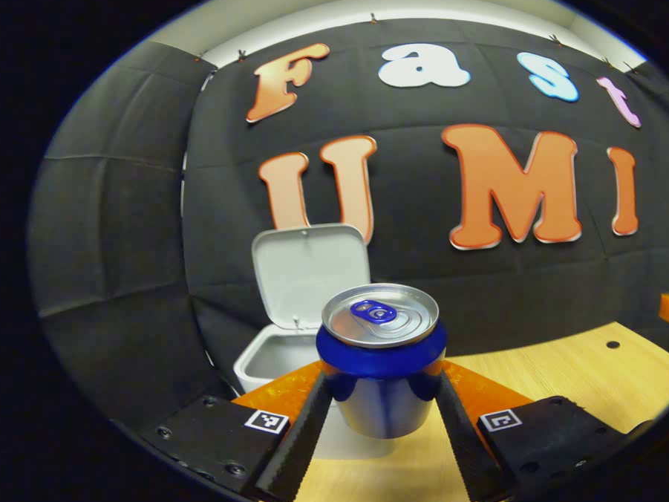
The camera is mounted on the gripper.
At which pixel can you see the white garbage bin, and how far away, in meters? x=269, y=364, 0.368 metres
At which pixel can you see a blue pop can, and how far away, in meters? x=381, y=364, 0.089 metres
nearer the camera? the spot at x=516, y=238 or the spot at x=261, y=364 spot at x=261, y=364
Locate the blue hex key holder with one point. Not in this picture
